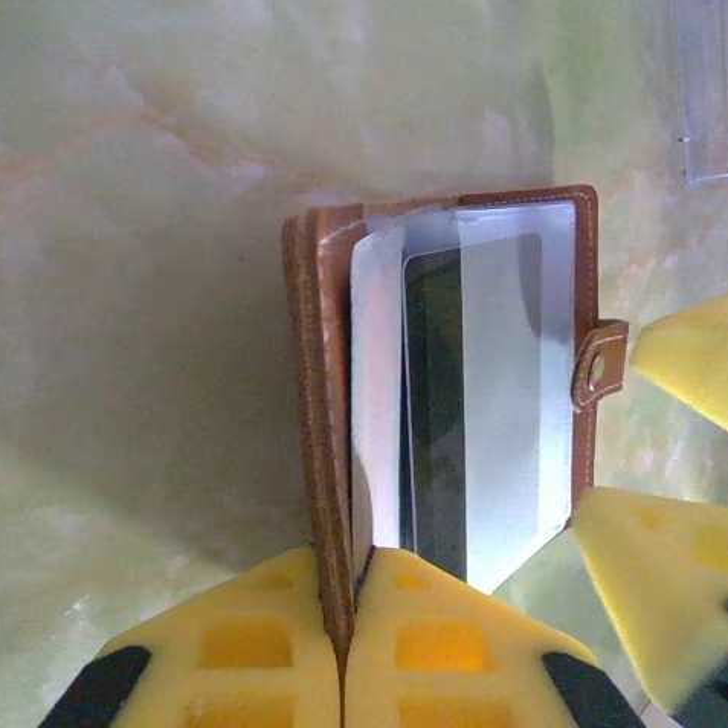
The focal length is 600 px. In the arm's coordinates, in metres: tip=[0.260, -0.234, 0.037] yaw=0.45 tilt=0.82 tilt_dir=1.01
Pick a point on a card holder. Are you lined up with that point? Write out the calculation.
Card holder: pixel (599, 373)
Spot straight below the gripper: (249, 504)
Offset right in the image: about 0.108 m
Offset up in the image: about 0.018 m
Image right, in the arm's axes = (cos(yaw), sin(yaw)) = (cos(0.45), sin(0.45)) = (0.900, 0.435)
Image up, in the arm's axes = (-sin(yaw), cos(yaw)) = (-0.435, 0.900)
Move = offset right * image right + offset up * image up = 0.108 * (0.900, 0.435) + 0.018 * (-0.435, 0.900) = (0.089, 0.063) m
New position = tip + move = (0.260, -0.234) + (0.089, 0.063) = (0.349, -0.171) m
Distance to move = sqrt(0.089^2 + 0.063^2) = 0.109 m
Lined up (within 0.02 m)? 0.109 >= 0.02, so no
